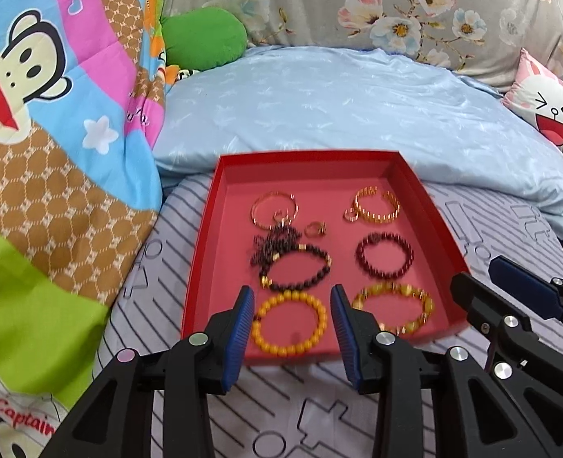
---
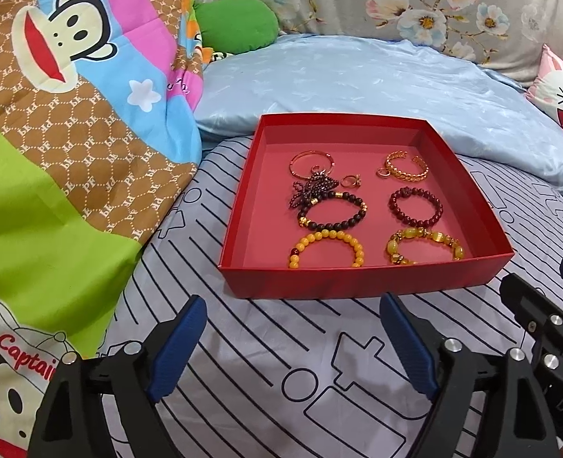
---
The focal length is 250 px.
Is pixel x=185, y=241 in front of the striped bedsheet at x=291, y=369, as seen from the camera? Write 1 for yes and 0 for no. 0
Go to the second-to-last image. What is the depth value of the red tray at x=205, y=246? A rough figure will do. Approximately 23 cm
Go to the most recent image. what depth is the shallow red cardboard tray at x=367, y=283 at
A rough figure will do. Approximately 17 cm
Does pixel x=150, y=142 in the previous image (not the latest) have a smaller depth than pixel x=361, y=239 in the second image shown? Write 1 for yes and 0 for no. 0
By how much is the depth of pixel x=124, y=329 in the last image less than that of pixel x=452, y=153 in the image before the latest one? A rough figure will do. 15 cm
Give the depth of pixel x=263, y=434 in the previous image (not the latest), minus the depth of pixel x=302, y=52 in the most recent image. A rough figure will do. -51 cm
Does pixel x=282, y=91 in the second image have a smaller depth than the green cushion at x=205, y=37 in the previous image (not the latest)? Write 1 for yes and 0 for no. 1
